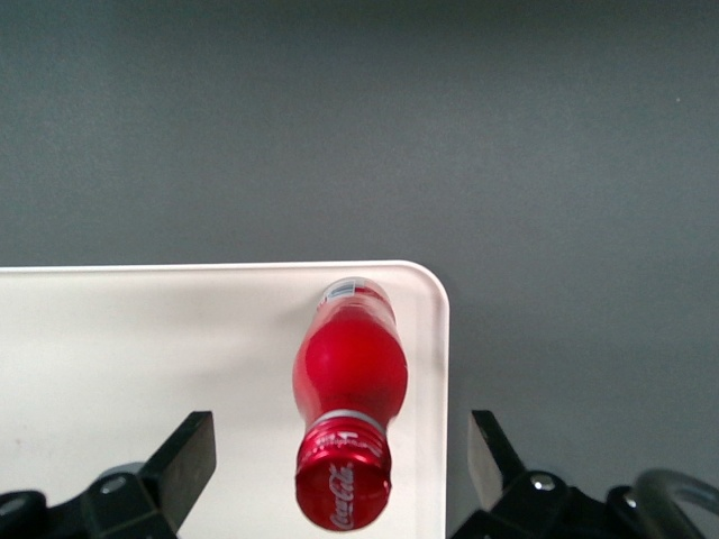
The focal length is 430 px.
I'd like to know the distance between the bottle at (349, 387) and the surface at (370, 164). 0.170 m
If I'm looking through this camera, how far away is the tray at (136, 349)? 0.294 m
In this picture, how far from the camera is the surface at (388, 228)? 0.288 m
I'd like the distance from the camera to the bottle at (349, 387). 0.151 m
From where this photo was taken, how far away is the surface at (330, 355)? 0.161 m
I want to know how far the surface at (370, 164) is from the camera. 0.281 m
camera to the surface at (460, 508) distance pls 0.322 m
